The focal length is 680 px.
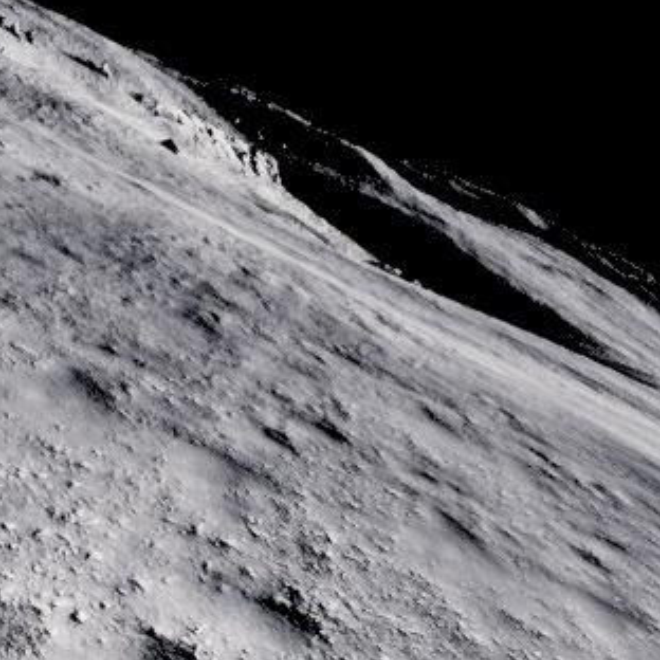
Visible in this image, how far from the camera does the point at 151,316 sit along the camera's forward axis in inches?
407

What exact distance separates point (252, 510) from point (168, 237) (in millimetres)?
11760

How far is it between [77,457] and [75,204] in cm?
1117

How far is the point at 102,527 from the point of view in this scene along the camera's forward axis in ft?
15.7

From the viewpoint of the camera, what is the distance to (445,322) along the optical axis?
157 feet

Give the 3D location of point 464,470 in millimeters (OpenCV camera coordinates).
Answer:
(1893, 1992, 9113)

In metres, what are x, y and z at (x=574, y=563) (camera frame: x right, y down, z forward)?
(2.88, 2.76, 7.36)

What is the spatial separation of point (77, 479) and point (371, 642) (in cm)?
253

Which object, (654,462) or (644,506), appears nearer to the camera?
(644,506)

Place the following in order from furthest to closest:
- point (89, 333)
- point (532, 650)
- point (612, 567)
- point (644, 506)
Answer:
point (644, 506) > point (89, 333) > point (612, 567) > point (532, 650)

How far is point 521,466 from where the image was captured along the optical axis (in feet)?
34.1

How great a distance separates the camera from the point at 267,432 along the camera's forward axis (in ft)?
25.5

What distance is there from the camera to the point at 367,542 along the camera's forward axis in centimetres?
602

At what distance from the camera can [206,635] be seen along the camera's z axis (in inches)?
159

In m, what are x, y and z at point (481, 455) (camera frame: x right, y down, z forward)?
(2.36, 1.98, 10.11)

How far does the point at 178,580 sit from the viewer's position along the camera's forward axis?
14.7ft

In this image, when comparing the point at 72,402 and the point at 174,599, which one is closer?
the point at 174,599

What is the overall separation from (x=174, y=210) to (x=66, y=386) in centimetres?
1645

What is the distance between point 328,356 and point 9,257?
195 inches

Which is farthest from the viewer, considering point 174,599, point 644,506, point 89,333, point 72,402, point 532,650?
point 644,506

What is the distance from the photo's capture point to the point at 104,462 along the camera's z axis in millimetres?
5729

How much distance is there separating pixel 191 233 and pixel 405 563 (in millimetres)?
14448

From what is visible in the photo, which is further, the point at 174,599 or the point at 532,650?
the point at 532,650
